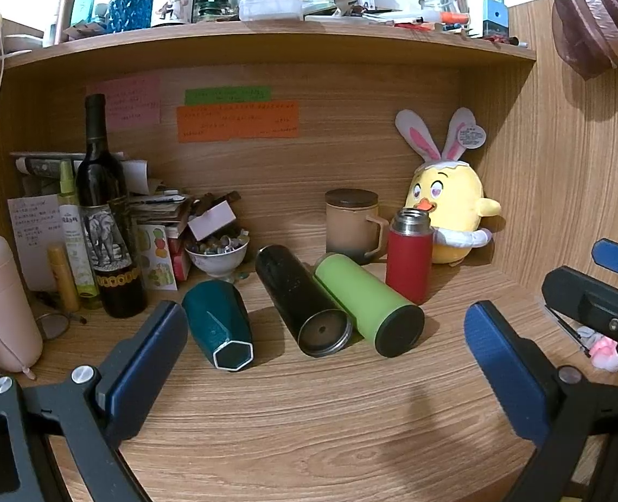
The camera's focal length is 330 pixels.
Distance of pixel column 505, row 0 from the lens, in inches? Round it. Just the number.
16
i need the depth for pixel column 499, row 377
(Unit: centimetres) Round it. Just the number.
8
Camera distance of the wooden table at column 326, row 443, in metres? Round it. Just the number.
0.25
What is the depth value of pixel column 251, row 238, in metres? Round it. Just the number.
0.61
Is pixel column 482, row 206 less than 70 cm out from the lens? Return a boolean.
True
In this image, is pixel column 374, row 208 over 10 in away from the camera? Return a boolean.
True
